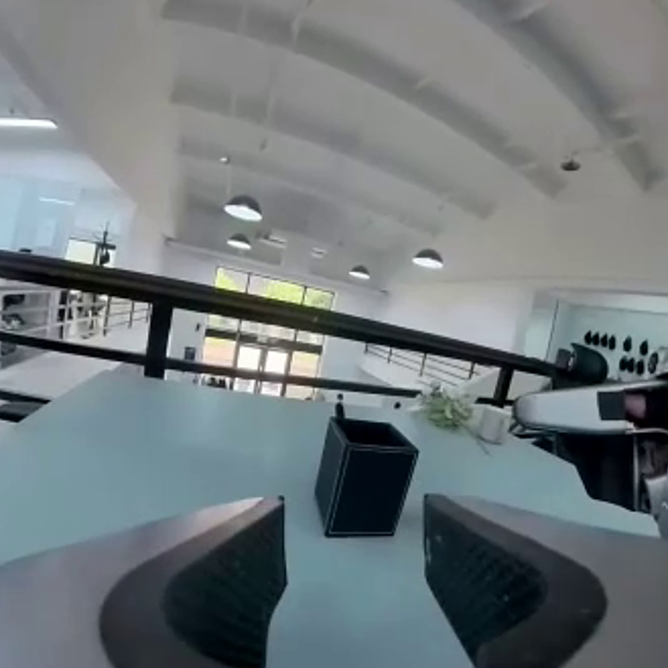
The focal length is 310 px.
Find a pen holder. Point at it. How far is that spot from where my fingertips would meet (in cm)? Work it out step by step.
Where the fingertips would meet: pixel (384, 489), depth ~ 11.0 cm
Pen holder: pixel (366, 478), depth ~ 32.6 cm
Forward = object depth - fingertip depth = 32.6 - 11.0 = 21.6 cm
Right of the fingertips ~ -0.4 cm
Down from the fingertips ~ 9.1 cm
Total distance = sqrt(forward**2 + right**2 + down**2) = sqrt(21.6**2 + (-0.4)**2 + 9.1**2) = 23.4 cm
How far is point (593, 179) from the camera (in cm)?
358.9
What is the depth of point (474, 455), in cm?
71.4
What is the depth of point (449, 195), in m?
5.245
